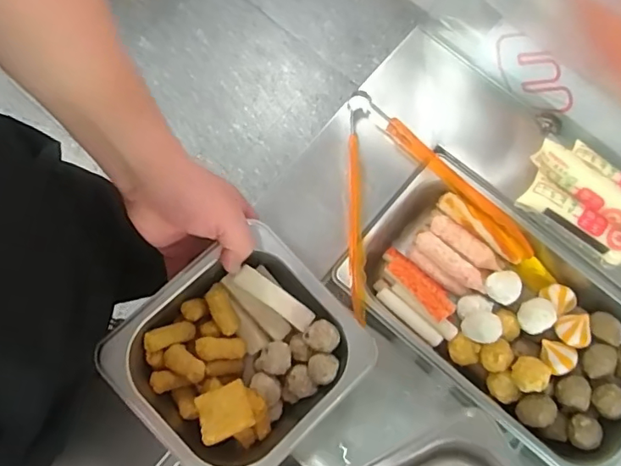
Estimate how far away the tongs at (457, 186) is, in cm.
54.9
